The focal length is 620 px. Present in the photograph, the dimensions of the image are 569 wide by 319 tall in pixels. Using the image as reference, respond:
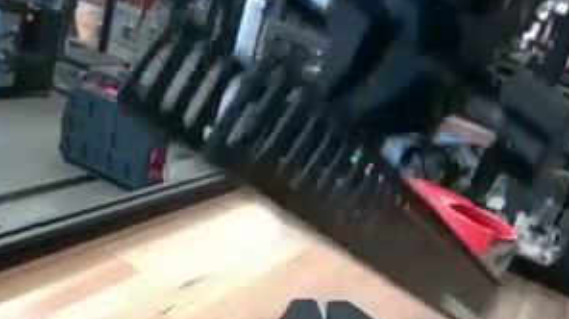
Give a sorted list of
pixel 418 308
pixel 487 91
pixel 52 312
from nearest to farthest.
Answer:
pixel 487 91
pixel 52 312
pixel 418 308

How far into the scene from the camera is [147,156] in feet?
9.71

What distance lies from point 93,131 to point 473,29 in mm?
2951

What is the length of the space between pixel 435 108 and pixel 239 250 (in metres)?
0.30

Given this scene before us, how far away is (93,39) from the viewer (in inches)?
176.82

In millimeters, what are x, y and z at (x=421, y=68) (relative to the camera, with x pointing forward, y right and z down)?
(300, 64, -42)

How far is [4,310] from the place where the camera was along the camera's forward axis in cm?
38.0

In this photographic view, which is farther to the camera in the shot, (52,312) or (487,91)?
(52,312)

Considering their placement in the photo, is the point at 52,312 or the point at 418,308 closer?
the point at 52,312

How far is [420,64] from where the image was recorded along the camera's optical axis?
302 mm

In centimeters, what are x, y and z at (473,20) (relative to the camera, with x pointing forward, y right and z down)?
(30.2, 8.8, -6.4)

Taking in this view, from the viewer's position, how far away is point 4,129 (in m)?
3.31

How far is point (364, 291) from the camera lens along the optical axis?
556 mm

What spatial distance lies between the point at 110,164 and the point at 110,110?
26.2 centimetres

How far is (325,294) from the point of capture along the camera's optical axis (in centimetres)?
52.7

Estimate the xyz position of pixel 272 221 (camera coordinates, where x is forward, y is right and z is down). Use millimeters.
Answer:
(652, -14, 66)

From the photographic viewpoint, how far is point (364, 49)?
1.042 ft

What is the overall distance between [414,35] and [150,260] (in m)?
0.29

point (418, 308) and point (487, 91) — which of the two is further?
point (418, 308)

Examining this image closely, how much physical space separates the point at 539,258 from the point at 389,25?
1.592ft

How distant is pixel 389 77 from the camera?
30.7 cm

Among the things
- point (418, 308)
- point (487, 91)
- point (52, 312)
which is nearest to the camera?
point (487, 91)

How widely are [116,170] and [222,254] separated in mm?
2614
